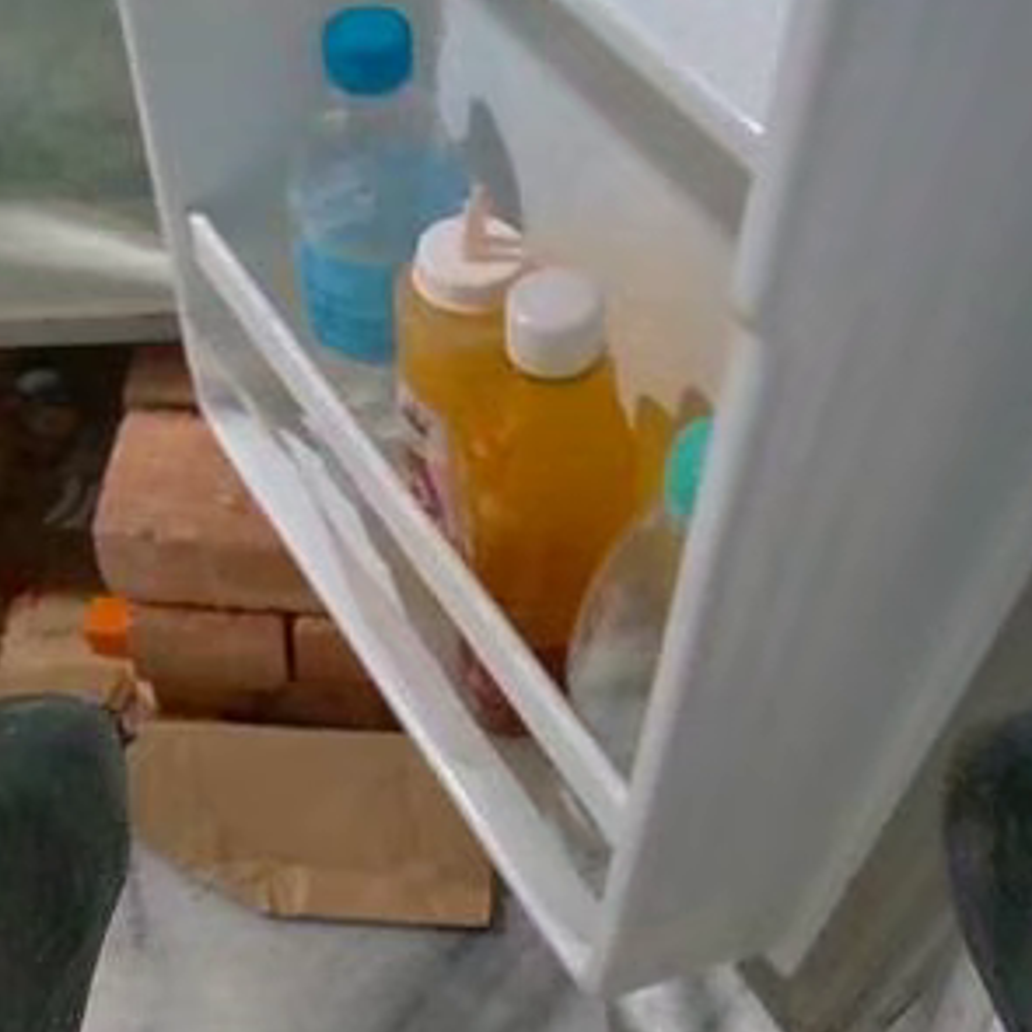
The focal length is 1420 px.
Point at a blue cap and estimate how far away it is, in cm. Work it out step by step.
Position in the image: (369, 36)
Opposite edges: (367, 5), (367, 96)
Span in the image = 96 − 5 = 91 px
Real span ≈ 2.8 cm
Depth = focal length × real span ÷ span in the image = 1420 × 2.8 ÷ 91 = 43.7 cm
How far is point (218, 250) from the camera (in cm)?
53.7
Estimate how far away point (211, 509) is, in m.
0.778
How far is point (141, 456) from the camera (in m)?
0.798
